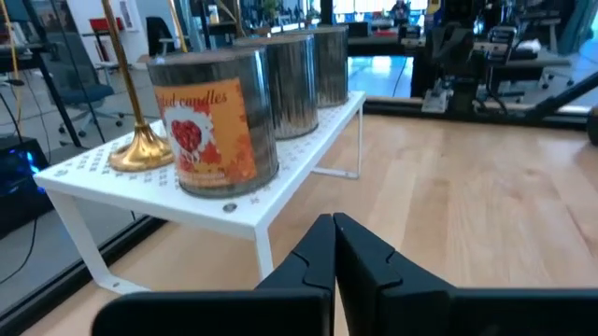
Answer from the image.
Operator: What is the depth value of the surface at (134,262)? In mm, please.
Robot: roughly 351 mm
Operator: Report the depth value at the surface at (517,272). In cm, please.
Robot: roughly 30.5 cm
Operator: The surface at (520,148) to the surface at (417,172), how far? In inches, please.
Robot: roughly 8.7 in
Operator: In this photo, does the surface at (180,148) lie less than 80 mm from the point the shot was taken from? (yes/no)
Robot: no
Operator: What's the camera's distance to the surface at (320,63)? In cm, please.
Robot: roughly 34.8 cm
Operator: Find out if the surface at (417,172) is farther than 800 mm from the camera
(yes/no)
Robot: no
